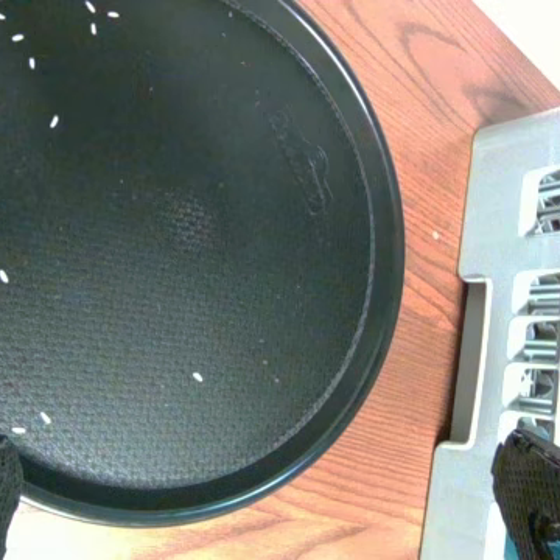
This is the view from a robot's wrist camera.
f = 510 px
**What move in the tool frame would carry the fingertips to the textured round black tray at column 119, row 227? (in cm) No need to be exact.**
8 centimeters to the left, then 3 centimeters down, then 21 centimeters forward

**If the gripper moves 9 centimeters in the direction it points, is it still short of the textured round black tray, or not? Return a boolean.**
true

